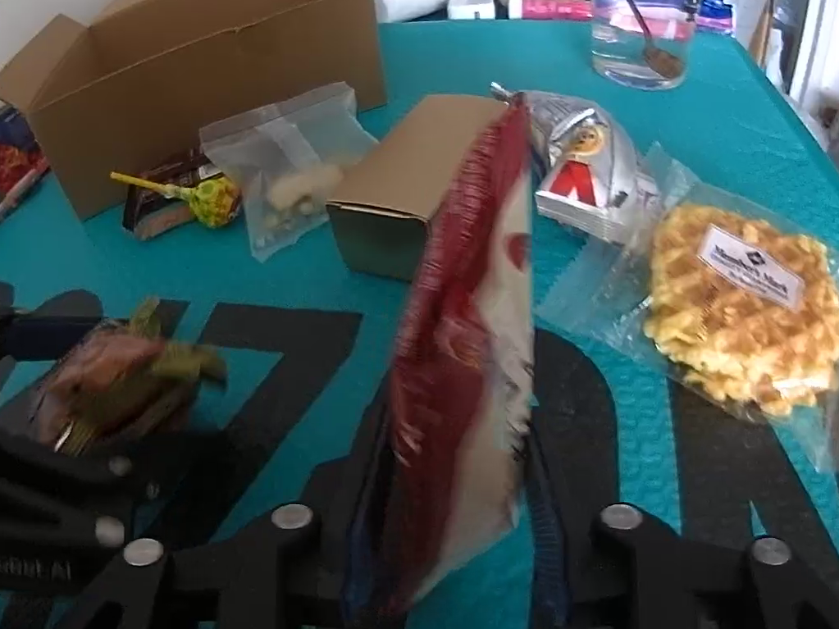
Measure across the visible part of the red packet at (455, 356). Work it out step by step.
True size ≈ 2.9 cm
Opposite edges: (395, 354), (532, 359)
Size in the image = √((532 - 395)² + (359 - 354)²) = 137 px
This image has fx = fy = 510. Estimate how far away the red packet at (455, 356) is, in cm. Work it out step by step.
Depth = focal length · true size / size in the image = 510 · 2.9 / 137 = 10.8 cm
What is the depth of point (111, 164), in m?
0.259
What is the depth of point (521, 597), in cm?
12.0
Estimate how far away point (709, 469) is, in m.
0.140
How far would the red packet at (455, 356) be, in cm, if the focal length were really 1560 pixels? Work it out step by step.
Depth = focal length · true size / size in the image = 1560 · 2.9 / 137 = 33.0 cm
